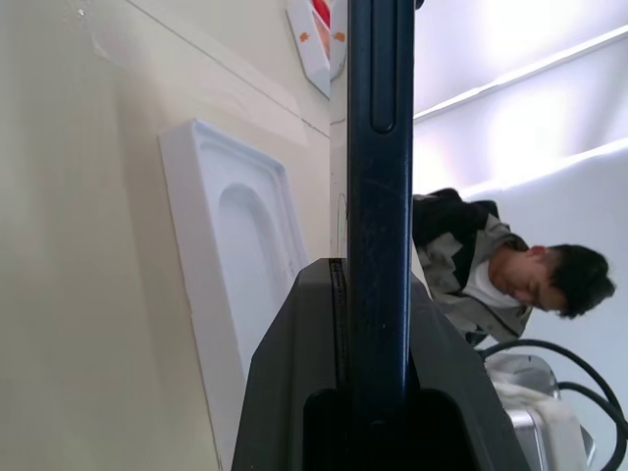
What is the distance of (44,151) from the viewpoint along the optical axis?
14.0 centimetres

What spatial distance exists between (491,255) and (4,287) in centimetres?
109.9

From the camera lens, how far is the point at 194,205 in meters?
0.192

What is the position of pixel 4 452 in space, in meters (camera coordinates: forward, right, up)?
(0.102, -0.083, -0.058)

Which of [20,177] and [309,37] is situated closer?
[20,177]

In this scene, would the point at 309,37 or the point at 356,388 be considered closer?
the point at 356,388

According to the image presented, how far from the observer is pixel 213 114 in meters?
0.254

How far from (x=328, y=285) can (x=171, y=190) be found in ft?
0.464

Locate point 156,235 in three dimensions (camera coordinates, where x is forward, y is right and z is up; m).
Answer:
(0.176, -0.072, 0.001)

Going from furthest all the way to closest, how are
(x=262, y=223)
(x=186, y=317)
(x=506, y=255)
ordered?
(x=506, y=255)
(x=262, y=223)
(x=186, y=317)

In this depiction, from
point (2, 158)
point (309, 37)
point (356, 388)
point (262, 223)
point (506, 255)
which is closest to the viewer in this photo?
point (356, 388)

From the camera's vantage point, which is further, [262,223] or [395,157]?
[262,223]

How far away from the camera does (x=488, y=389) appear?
62 millimetres

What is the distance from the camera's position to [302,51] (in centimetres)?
45.6

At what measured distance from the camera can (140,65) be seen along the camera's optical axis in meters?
0.204

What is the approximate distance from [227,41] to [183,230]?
194 mm

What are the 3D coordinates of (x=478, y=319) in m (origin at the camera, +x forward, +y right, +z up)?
(1.062, 0.452, -0.227)

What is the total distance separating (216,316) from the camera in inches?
7.38

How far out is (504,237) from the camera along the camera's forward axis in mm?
1047

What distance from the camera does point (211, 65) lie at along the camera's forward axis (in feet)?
0.897

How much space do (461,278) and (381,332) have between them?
1095mm

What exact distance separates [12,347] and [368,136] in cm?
11.9

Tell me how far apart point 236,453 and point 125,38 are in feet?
0.716
